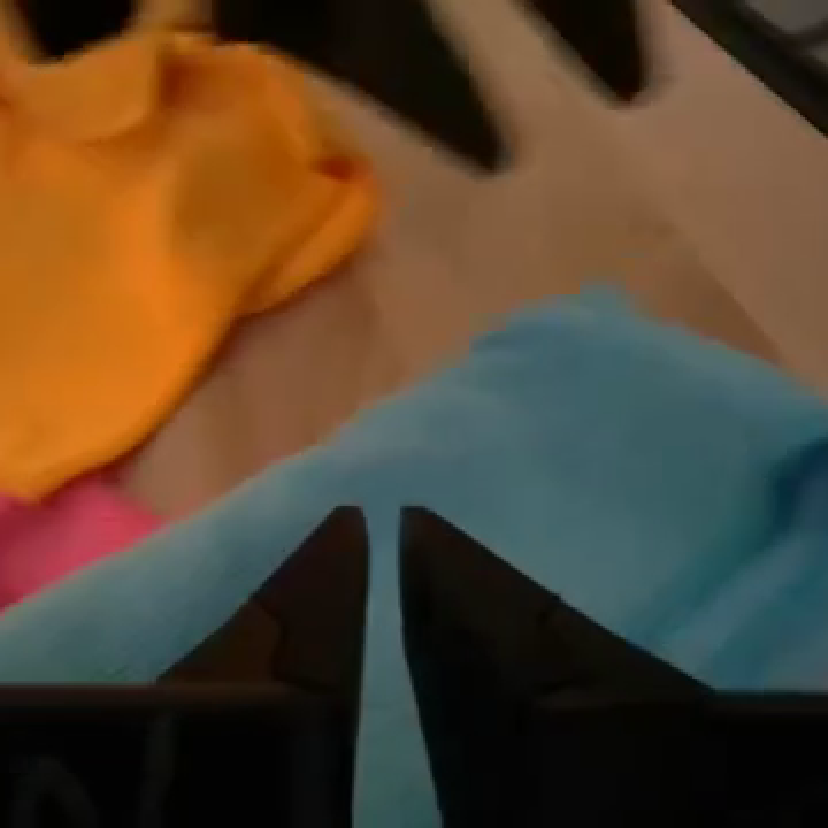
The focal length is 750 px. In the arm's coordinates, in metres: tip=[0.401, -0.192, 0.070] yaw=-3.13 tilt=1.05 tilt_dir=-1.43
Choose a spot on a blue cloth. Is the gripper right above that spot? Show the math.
Blue cloth: pixel (622, 486)
Where the gripper would land: (443, 700)
Gap right in the picture ≈ 0.044 m
Gap up in the picture ≈ 0.037 m
Picture right, in the arm's axes = (cos(yaw), sin(yaw)) = (cos(-3.13), sin(-3.13)) = (-1.000, -0.012)
Picture up, in the arm's axes = (-sin(yaw), cos(yaw)) = (0.012, -1.000)
Move = gap right × picture right + gap up × picture up = 0.044 × (-1.000, -0.012) + 0.037 × (0.012, -1.000) = (-0.044, -0.038) m
New position = tip + move = (0.401, -0.192) + (-0.044, -0.038) = (0.357, -0.230) m
Length of the move = √((-0.044)² + (-0.038)²) = 0.058 m
Lined up (within 0.02 m)? 0.058 ≥ 0.02, so no
